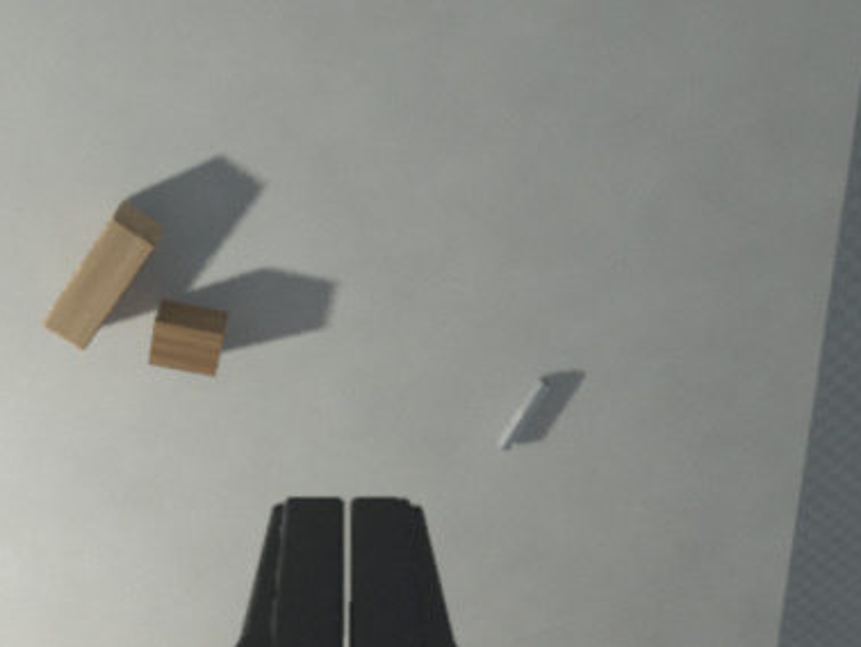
Looking at the image, how far left or right of the fingertips is the driver bit, in millimetres? 96 mm right or so.
I need to line up with the block located at (187,338). How far sideways, in millimetres? 77 mm left, roughly.
Figure out the distance from the fingertips to the block located at (103,276). Give it in millimetres. The fingertips are 327 mm from the block located at (103,276).
To get the tool pointing straight at pixel (115,64), which way do I go and by how much, in millimetres? Roughly 105 mm left and 14 mm up.
